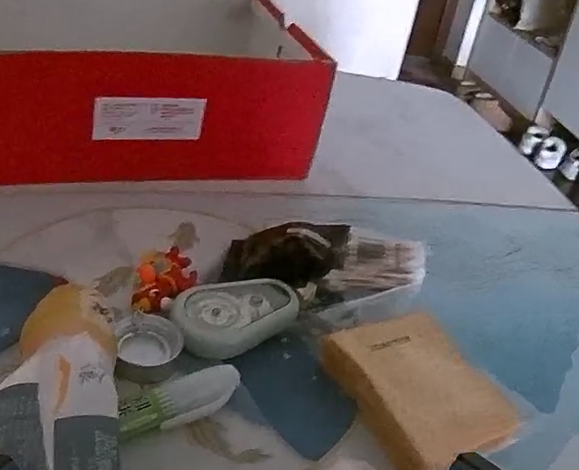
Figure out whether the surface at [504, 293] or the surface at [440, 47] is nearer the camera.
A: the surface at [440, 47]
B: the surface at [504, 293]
B
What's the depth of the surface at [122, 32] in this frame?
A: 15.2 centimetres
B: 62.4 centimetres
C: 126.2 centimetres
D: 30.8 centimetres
B
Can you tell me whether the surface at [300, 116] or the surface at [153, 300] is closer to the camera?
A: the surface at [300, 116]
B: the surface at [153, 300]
B
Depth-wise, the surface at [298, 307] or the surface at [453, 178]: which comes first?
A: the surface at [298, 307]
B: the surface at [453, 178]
A
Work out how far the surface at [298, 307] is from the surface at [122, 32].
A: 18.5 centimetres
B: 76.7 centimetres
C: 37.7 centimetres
C
